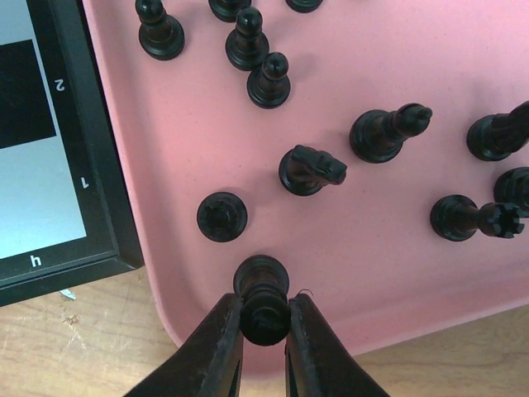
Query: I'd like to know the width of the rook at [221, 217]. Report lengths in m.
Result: 0.017 m
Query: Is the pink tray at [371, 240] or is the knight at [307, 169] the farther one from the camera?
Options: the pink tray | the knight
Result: the pink tray
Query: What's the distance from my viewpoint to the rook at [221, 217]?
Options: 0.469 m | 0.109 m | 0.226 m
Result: 0.109 m
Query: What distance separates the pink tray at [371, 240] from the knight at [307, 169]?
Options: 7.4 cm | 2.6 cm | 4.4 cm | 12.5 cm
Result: 4.4 cm
